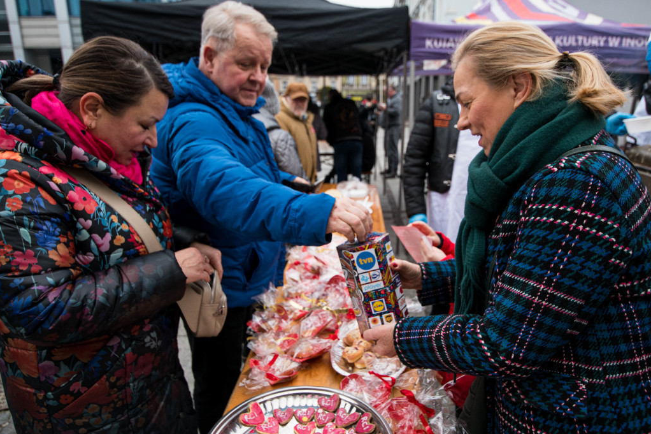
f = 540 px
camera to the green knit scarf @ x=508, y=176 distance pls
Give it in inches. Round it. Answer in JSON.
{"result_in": 35}
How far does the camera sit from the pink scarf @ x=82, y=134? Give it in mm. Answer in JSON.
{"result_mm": 1043}
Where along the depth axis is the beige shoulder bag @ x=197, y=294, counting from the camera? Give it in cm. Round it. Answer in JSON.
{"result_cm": 116}
